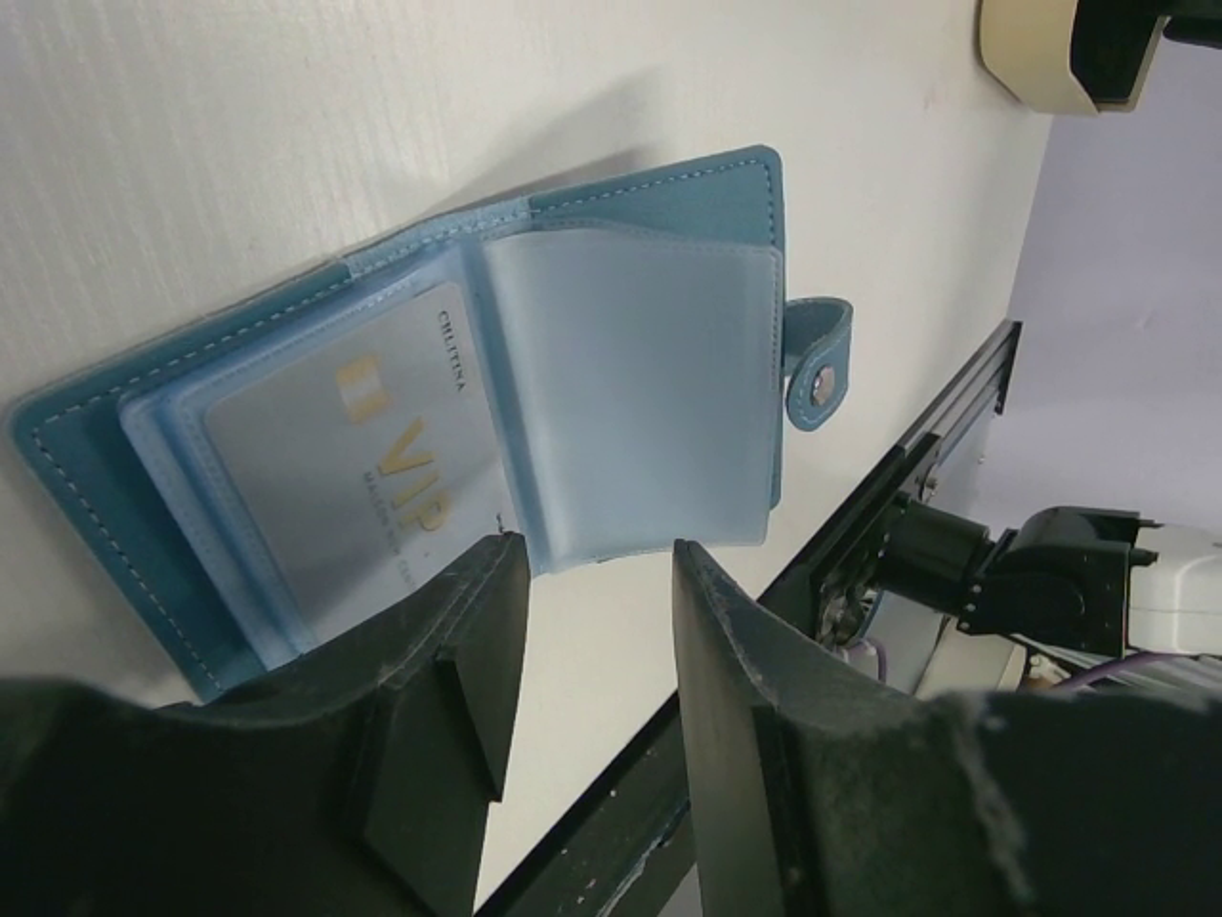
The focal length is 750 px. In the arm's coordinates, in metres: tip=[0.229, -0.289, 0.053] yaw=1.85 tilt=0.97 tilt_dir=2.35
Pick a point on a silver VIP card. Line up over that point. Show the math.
Silver VIP card: pixel (363, 478)
Spot straight below the gripper: (469, 486)
Error right in the picture: about -0.026 m
Error up in the picture: about 0.014 m
Picture right, in the arm's axes = (cos(yaw), sin(yaw)) = (cos(1.85), sin(1.85)) = (-0.276, 0.961)
Picture up, in the arm's axes = (-sin(yaw), cos(yaw)) = (-0.961, -0.276)
Move = error right * picture right + error up * picture up = -0.026 * (-0.276, 0.961) + 0.014 * (-0.961, -0.276) = (-0.006, -0.029) m
New position = tip + move = (0.229, -0.289) + (-0.006, -0.029) = (0.223, -0.318) m
Distance to move = sqrt((-0.006)^2 + (-0.029)^2) = 0.030 m
Already lined up (within 0.02 m)? 0.030 >= 0.02, so no
